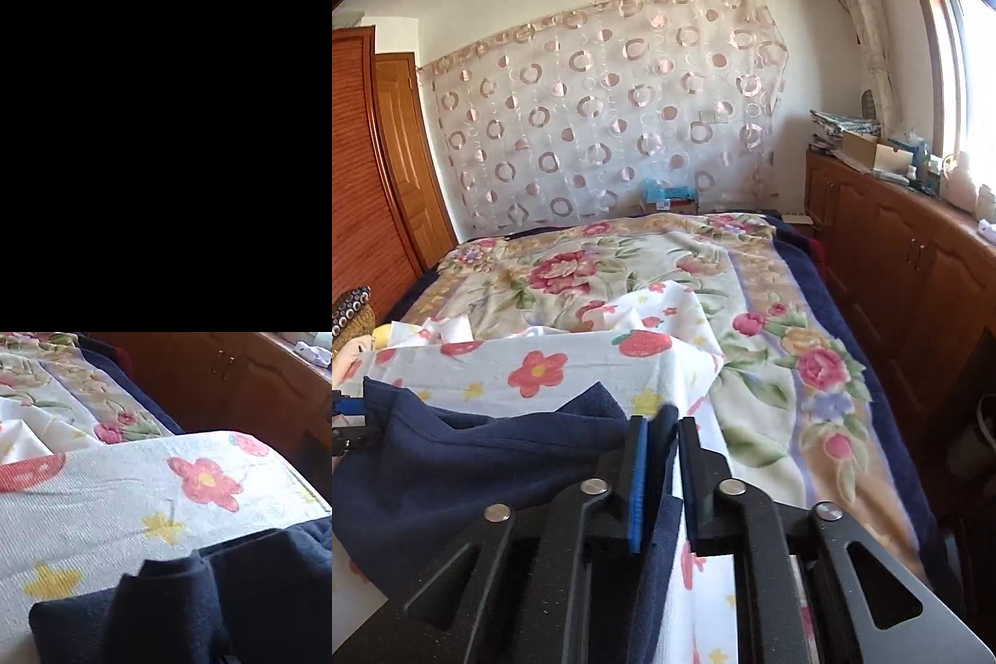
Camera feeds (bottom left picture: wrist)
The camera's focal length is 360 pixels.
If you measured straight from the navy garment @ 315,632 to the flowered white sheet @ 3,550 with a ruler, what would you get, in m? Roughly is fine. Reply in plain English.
Taking depth into account, the navy garment @ 315,632 and the flowered white sheet @ 3,550 are 0.14 m apart.
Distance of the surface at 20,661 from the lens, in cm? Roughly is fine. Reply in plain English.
The camera sees the surface at 20,661 at a depth of 12 cm.
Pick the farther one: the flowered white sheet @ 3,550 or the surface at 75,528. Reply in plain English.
Of the flowered white sheet @ 3,550 and the surface at 75,528, the more distant from the viewpoint is the surface at 75,528.
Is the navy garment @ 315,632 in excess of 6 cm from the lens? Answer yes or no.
Yes
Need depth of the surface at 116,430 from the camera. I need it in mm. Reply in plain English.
The estimated depth of the surface at 116,430 from the camera is 766 mm.
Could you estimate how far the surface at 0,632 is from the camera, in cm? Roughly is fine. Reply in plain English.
The depth of the surface at 0,632 is 12 cm.
